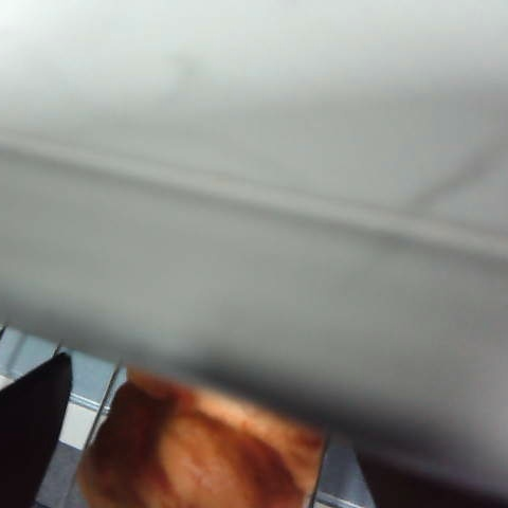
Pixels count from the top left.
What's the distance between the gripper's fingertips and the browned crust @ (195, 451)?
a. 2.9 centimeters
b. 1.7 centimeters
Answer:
a.
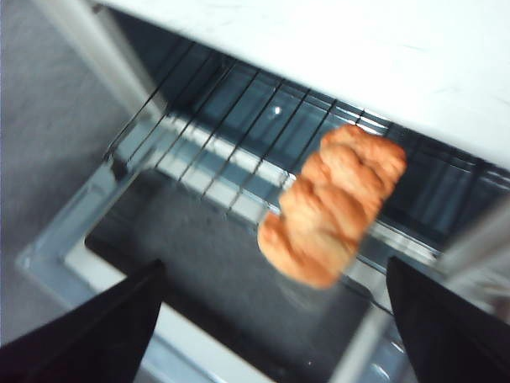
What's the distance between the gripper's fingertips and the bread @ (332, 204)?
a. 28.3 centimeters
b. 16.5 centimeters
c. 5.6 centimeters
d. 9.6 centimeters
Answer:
d.
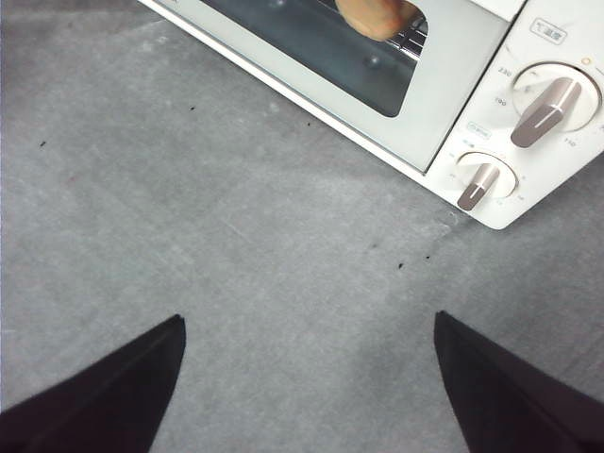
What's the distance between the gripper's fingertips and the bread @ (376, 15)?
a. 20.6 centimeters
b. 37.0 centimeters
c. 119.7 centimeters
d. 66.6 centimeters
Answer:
a.
